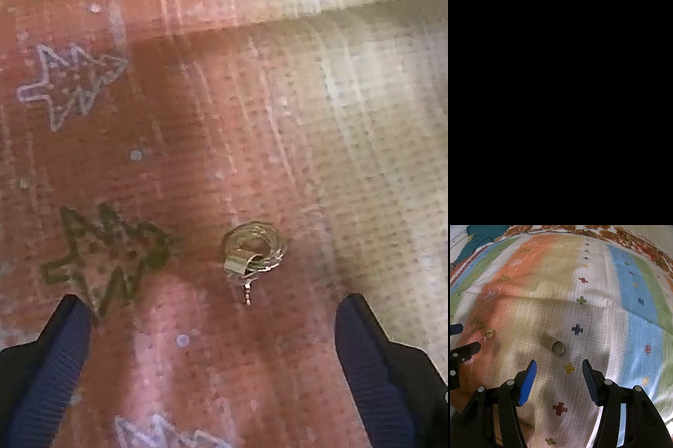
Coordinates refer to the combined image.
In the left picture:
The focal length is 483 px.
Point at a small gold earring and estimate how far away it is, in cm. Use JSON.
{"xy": [250, 257], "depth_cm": 15.0}
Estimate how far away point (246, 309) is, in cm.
14.5
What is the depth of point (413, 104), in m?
0.168
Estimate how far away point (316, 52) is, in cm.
17.2
